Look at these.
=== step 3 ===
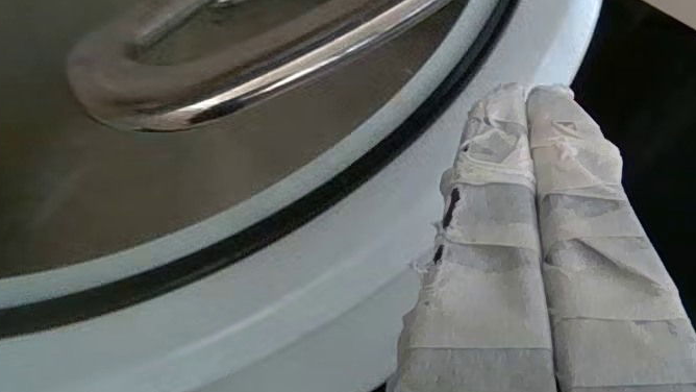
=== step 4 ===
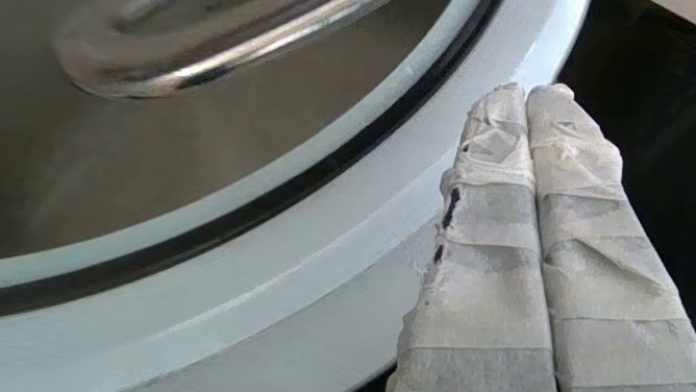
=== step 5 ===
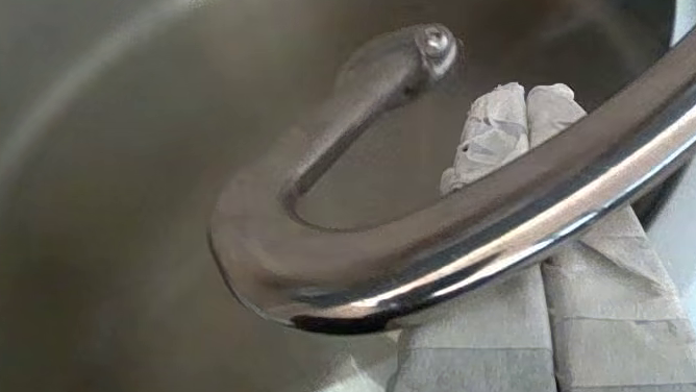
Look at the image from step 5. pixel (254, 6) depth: 35.3 centimetres
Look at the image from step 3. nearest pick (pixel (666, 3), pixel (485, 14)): pixel (485, 14)
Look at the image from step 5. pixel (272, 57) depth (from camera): 35.1 centimetres
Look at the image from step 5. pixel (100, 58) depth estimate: 33.7 centimetres
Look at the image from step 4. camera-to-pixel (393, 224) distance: 15.9 centimetres
